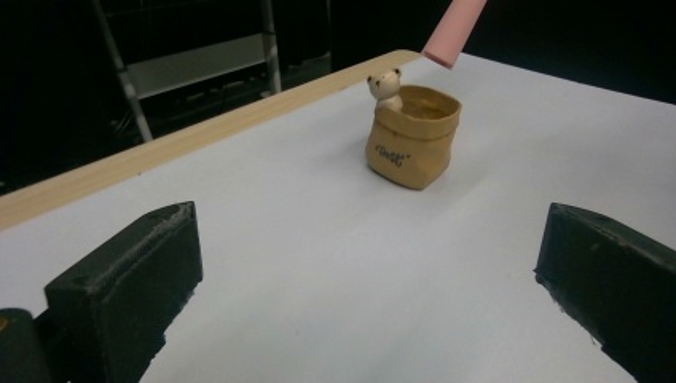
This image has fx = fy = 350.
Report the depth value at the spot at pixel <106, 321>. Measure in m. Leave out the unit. 0.055
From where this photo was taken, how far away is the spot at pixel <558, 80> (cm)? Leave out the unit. 57.6
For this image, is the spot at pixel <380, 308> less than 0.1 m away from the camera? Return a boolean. false
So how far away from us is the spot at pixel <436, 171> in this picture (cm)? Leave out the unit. 33.6
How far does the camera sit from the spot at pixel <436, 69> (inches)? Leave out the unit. 23.8
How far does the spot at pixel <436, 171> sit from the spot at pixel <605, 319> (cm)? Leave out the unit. 27.5
